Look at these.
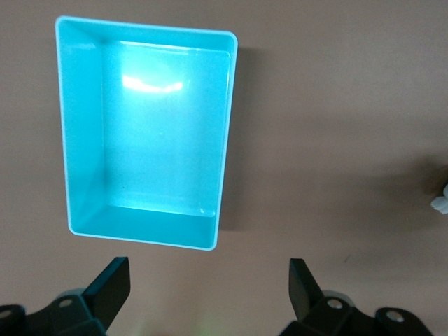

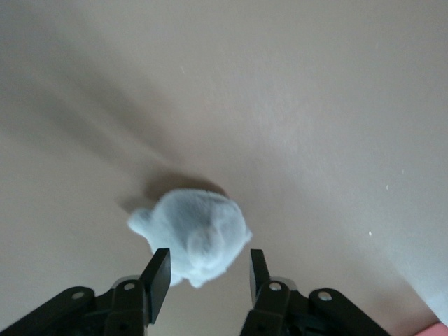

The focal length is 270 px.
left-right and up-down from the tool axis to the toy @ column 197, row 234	left by 0.013 meters, then up by 0.008 meters
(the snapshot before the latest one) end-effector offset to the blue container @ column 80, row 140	left by 0.223 meters, then up by 0.088 meters, then forward by 0.276 meters
